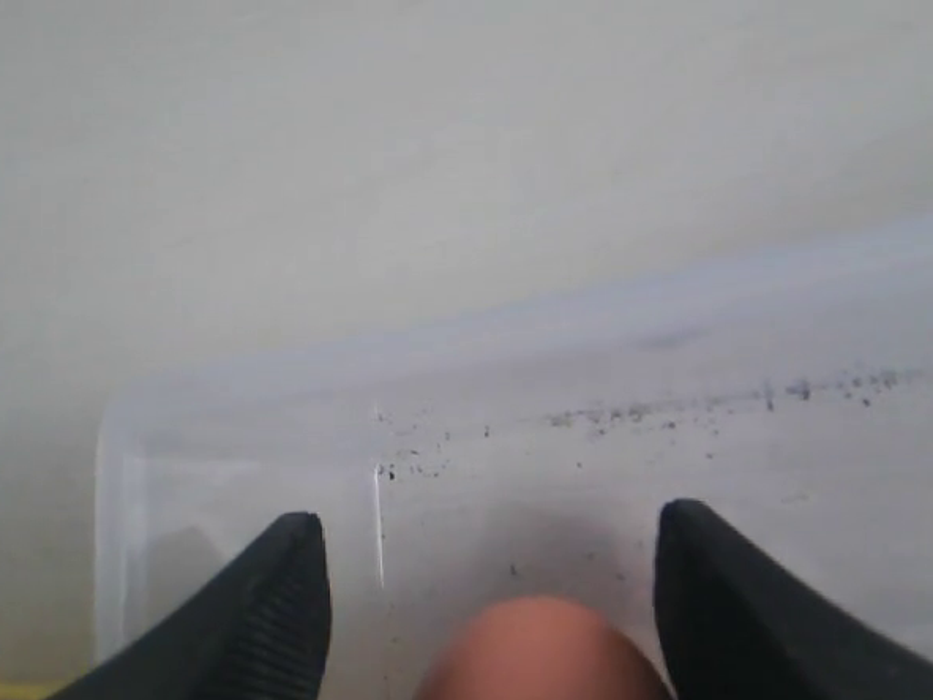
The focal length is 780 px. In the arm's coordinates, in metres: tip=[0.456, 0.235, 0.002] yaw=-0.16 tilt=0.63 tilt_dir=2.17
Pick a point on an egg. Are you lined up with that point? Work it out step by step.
Egg: at (540, 681)
Where the gripper would land, going straight down: (550, 544)
Gap right in the image ≈ 0.016 m
Gap up in the image ≈ -0.009 m
Image right, in the arm's axes = (cos(yaw), sin(yaw)) = (cos(-0.16), sin(-0.16)) = (0.987, -0.159)
Image up, in the arm's axes = (-sin(yaw), cos(yaw)) = (0.159, 0.987)
Move = gap right · image right + gap up · image up = 0.016 · (0.987, -0.159) + (-0.009) · (0.159, 0.987) = (0.014, -0.011) m
Target = tip + move = (0.456, 0.235) + (0.014, -0.011) = (0.470, 0.224) m
Length of the move = √(0.014² + (-0.011)²) = 0.018 m
Lined up (within 0.02 m)? 0.018 < 0.02, so yes
